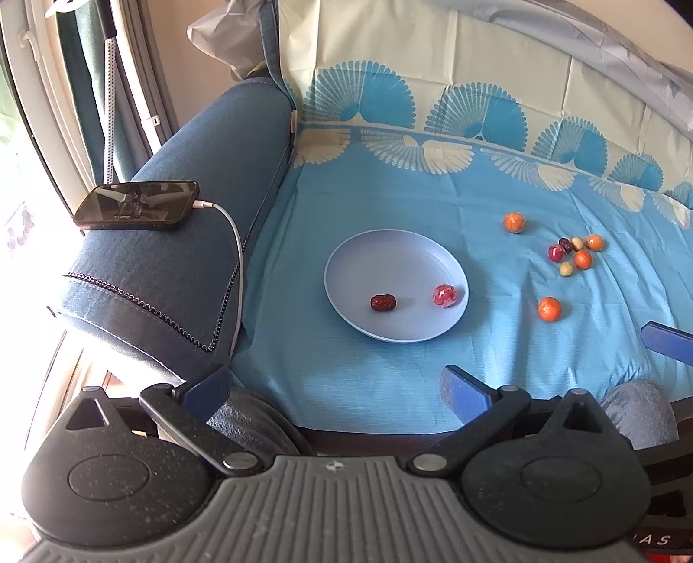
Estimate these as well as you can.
If a curtain were drawn across the photo starting from the left edge, would the red fruit at (555, 252) be hidden before the centre is? -> No.
If the image is given a quarter turn clockwise, would the dark red date end up below or above the red fruit at (555, 252)? -> Above.
If the dark red date and the phone traded places in a tray, with the dark red date moving to where the phone is, which way in the image would the dark red date move, left or right? -> Left.
If the robot shifts sideways to the camera's right, does it go away from or toward the phone? -> Away from.
